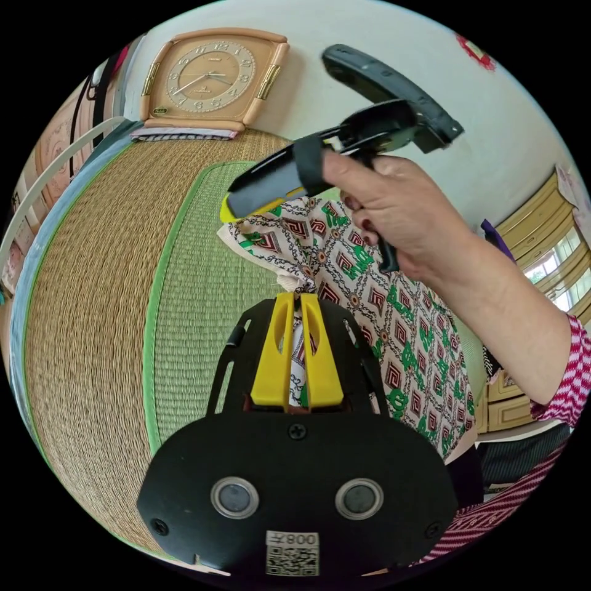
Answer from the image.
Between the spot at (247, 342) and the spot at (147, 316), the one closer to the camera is the spot at (247, 342).
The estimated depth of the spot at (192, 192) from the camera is 8.9 inches.
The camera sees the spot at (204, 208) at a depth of 8.9 inches.
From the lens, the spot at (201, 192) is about 9.2 inches away.
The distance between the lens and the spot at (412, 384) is 9.9 inches.
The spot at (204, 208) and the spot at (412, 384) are 18.3 inches apart.
